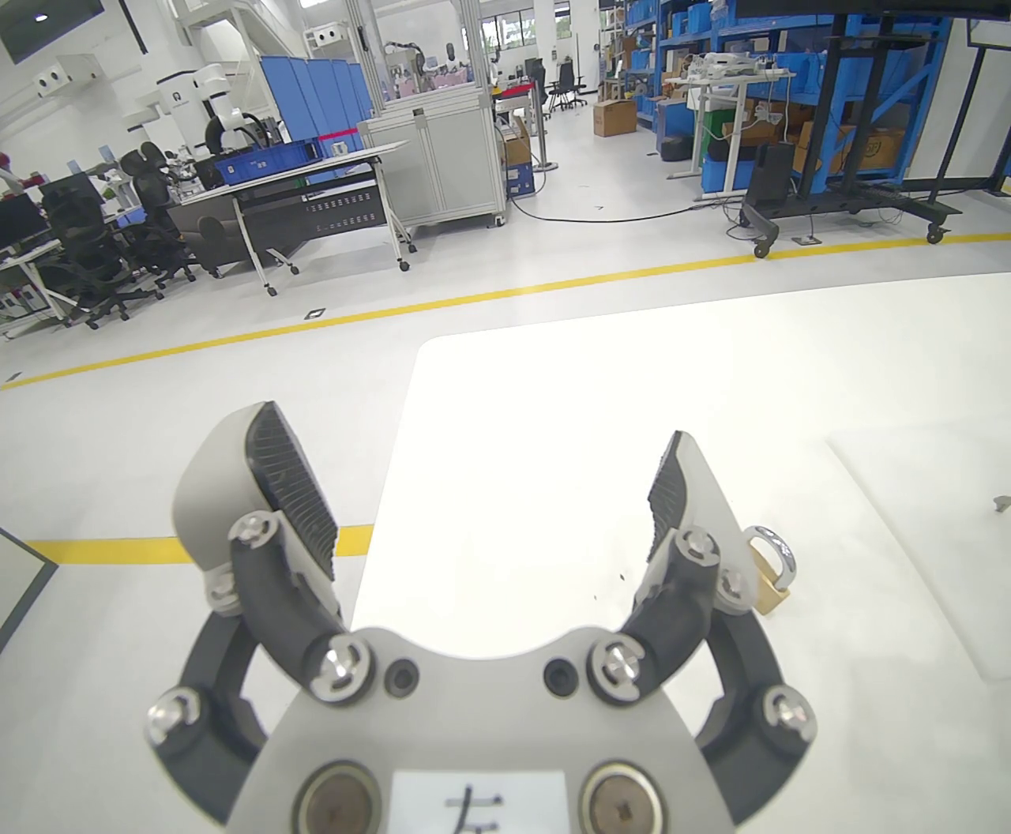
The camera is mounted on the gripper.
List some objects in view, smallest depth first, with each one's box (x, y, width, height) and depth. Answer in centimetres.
- brass padlock: [744, 525, 52, 90]; 23.1 cm
- white folding table: [352, 274, 659, 560]; 33.1 cm
- black rolling display stand: [740, 14, 221, 244]; 211.6 cm
- cardboard box: [793, 122, 111, 52]; 219.3 cm
- blue plastic bin: [215, 139, 109, 46]; 232.7 cm
- white folding table: [667, 68, 128, 131]; 269.8 cm
- blue plastic bin: [701, 153, 54, 40]; 289.5 cm
- blue plastic bin: [687, 2, 25, 32]; 316.0 cm
- black office chair: [120, 142, 77, 147]; 344.3 cm
- cardboard box: [500, 118, 32, 49]; 365.0 cm
- blue plastic bin: [506, 163, 29, 34]; 379.1 cm
- cardboard box: [593, 100, 44, 37]; 540.2 cm
- black office chair: [549, 58, 38, 55]; 626.3 cm

